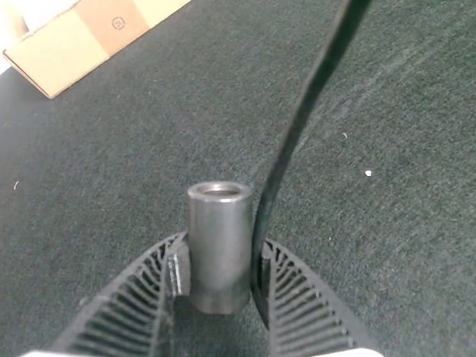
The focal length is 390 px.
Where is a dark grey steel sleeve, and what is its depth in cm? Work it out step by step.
Location: (218, 228)
Edges: (189, 247), (250, 248)
Span in the image = √((250 - 189)² + (248 - 247)²) = 61 px
True span ≈ 1.8 cm
Depth = focal length · true span / span in the image = 390 · 1.8 / 61 = 11.5 cm
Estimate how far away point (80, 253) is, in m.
0.230
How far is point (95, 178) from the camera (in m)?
0.259
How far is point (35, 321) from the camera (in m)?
0.220
